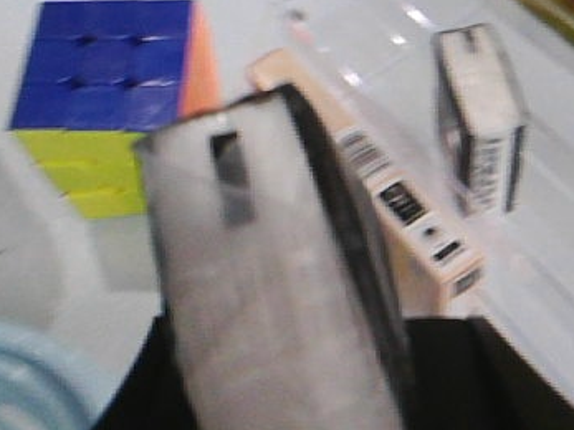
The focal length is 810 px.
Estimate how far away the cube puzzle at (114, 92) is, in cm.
46.0
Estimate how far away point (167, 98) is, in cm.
40.7
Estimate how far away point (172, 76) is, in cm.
41.4
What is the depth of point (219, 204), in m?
0.10
